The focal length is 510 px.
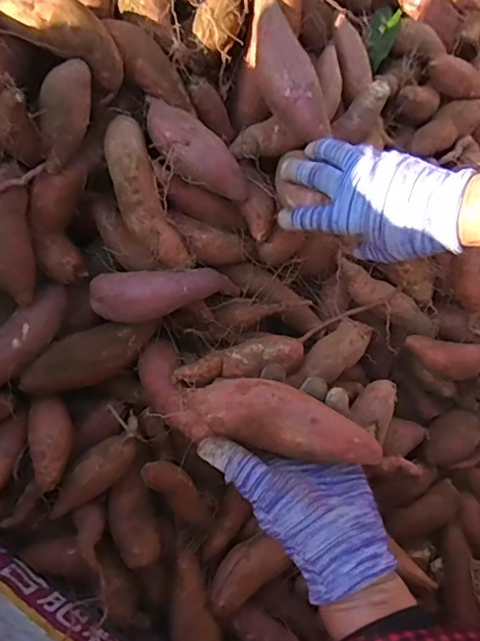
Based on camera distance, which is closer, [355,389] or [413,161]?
[413,161]

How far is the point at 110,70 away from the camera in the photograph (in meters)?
0.424

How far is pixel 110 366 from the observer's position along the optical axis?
47.3 cm

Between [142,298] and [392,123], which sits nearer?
[142,298]

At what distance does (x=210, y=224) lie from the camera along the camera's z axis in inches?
19.77

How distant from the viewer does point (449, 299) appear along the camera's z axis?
0.545m

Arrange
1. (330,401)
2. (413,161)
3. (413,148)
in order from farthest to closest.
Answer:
(413,148) → (413,161) → (330,401)

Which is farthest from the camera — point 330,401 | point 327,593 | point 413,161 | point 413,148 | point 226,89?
point 413,148

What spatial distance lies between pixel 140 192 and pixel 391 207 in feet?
0.685

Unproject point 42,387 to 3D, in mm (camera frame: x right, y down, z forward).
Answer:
(-172, 59, 456)

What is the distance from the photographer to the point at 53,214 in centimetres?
45.9

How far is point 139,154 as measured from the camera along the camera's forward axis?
43.9 cm

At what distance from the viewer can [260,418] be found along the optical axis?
338 mm

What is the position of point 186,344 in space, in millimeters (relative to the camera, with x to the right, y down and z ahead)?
(-53, 25, 514)

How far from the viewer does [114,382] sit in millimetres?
503

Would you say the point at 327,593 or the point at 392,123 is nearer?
the point at 327,593

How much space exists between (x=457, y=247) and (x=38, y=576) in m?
0.445

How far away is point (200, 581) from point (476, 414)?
0.318 m

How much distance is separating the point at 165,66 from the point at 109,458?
34.3 centimetres

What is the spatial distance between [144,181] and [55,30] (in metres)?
0.122

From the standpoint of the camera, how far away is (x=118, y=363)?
47.6 centimetres

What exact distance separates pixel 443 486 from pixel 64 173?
0.457m

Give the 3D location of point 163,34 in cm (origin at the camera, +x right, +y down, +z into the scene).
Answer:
(-6.5, -24.6, 45.6)
